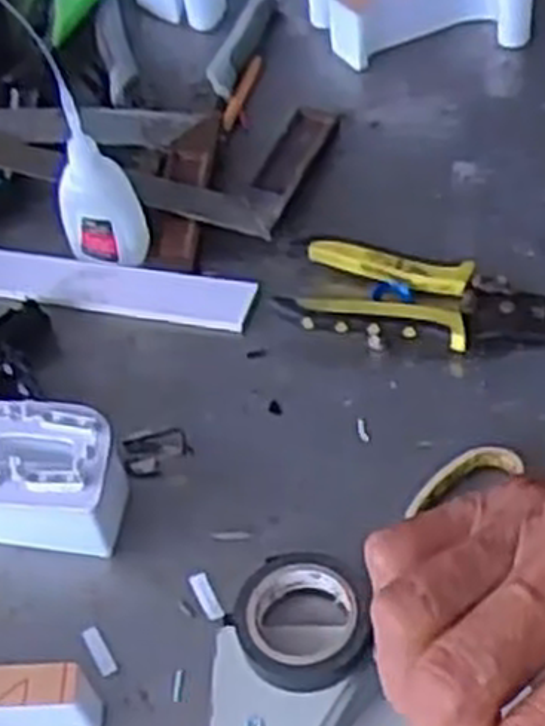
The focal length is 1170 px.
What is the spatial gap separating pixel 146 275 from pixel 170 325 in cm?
3.3

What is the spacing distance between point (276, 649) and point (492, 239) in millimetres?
270

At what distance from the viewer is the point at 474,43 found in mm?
764

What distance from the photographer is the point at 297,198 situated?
2.174 ft

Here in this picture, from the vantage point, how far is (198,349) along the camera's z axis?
0.63 meters

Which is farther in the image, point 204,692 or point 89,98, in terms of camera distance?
point 89,98

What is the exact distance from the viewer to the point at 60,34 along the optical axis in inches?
30.49

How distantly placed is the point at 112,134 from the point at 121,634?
31.4 centimetres

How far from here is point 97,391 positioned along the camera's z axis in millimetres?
615

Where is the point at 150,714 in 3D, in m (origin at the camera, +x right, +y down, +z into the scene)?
(-0.054, 0.155, 0.508)

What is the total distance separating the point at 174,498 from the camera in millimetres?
574

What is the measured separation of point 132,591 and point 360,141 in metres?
0.31

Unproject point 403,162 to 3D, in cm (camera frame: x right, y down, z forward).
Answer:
(7.7, -11.7, 69.6)

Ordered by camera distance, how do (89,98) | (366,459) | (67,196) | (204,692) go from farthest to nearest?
(89,98), (67,196), (366,459), (204,692)

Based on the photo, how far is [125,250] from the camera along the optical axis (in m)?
0.65

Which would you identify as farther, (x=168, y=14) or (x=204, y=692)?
(x=168, y=14)

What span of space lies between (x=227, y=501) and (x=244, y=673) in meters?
0.09

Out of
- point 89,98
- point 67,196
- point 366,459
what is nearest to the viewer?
point 366,459

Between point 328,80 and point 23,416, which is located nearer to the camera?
point 23,416

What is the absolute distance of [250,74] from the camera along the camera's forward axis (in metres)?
0.74

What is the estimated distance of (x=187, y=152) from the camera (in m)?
0.69

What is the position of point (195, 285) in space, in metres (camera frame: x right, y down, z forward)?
(-0.042, -0.041, 0.649)

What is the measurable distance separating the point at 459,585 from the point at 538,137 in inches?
18.91
